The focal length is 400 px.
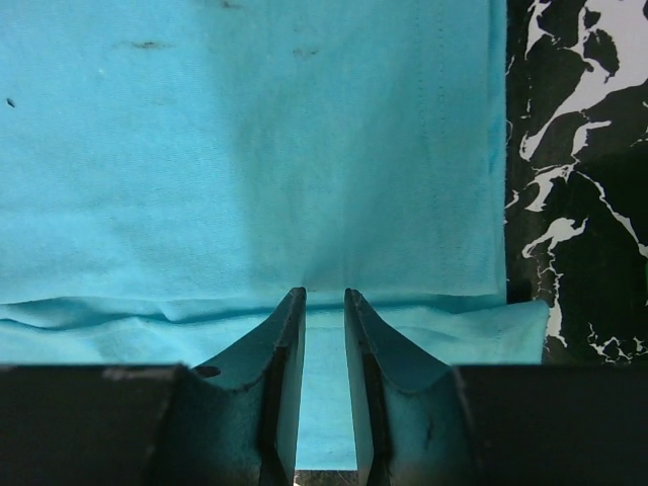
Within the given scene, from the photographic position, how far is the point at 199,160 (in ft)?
0.467

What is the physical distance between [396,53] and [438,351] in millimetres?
113

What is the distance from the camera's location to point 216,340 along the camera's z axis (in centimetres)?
17.1

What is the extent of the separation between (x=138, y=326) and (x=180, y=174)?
0.073 meters

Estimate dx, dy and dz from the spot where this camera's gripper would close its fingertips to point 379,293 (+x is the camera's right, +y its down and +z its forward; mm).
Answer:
(22, -2, 6)

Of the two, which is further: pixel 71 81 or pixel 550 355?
pixel 550 355

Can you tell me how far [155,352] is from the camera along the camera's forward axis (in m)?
0.178

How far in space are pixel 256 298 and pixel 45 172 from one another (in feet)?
0.308

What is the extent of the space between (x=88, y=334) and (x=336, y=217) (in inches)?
4.87

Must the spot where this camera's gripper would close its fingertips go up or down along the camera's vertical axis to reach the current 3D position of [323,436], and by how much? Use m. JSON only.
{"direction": "down", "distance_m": 0.073}

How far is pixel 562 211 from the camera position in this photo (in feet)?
0.458

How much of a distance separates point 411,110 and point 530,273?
0.253ft

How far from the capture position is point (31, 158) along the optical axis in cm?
14.8

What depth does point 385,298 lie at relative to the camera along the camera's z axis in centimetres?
15.6

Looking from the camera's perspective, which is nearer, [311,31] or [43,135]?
[311,31]

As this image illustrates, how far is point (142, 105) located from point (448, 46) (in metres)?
0.103

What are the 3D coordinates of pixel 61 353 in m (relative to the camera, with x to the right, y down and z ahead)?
(-0.124, 0.049, 0.182)

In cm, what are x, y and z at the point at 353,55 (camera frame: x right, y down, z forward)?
(0.8, -6.0, 12.3)

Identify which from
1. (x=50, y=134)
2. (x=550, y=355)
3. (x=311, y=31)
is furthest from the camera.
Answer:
(x=550, y=355)

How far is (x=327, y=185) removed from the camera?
0.141 meters

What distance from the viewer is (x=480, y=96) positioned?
4.91 inches

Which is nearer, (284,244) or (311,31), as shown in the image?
(311,31)

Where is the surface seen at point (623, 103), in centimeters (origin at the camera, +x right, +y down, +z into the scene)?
(9.3, -4.5, 12.4)

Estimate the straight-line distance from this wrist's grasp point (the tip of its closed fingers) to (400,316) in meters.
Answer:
0.033

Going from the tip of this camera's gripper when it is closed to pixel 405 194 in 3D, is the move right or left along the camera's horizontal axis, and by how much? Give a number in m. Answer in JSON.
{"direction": "right", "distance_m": 0.029}

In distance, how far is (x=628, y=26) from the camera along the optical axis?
4.57 inches

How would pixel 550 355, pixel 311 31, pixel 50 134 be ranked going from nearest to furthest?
pixel 311 31
pixel 50 134
pixel 550 355
